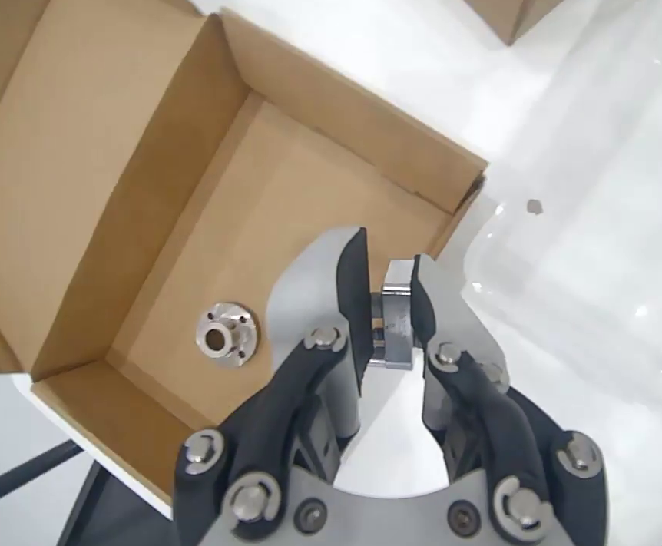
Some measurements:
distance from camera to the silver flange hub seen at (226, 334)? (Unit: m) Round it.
I'd estimate 0.31 meters.
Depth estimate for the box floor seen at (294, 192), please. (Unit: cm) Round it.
It's about 31 centimeters away.
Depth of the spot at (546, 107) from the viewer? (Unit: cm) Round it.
Roughly 26 centimeters from the viewpoint.
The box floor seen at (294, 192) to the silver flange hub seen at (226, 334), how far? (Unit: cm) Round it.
roughly 13 centimeters
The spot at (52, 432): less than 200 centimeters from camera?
Yes
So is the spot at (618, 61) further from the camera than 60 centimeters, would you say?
No
